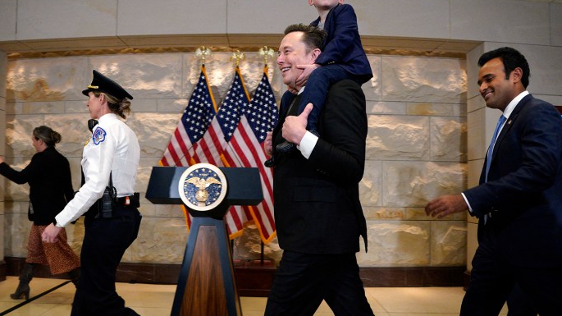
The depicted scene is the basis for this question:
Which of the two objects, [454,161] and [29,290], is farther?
[454,161]

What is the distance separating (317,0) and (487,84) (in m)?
0.95

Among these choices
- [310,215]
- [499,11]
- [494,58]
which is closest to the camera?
[310,215]

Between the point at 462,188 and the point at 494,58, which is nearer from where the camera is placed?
the point at 494,58

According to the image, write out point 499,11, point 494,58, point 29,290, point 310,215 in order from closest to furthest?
1. point 310,215
2. point 494,58
3. point 29,290
4. point 499,11

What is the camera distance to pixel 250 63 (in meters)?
4.62

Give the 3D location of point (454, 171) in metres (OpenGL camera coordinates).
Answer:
(1.99, -0.16, -4.58)

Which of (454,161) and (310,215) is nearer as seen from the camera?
(310,215)

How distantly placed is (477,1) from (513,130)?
10.5 ft

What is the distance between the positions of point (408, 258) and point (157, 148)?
311cm

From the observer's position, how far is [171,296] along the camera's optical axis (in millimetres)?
3903

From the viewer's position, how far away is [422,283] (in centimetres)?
439

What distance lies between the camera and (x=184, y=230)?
4.46 meters

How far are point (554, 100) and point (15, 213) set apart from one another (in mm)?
6176

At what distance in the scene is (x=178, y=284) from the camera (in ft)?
7.96

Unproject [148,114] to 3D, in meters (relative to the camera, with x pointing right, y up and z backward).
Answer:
(-1.52, 0.49, -4.60)

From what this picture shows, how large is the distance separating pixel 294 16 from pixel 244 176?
234cm

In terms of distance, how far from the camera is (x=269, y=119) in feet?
14.1

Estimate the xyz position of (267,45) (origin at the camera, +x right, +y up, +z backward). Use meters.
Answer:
(-0.15, 1.26, -4.58)

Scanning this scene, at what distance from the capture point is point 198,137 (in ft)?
14.1

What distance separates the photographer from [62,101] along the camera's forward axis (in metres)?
4.68

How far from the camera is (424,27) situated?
14.0 feet

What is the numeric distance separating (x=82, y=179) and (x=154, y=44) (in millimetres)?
2702
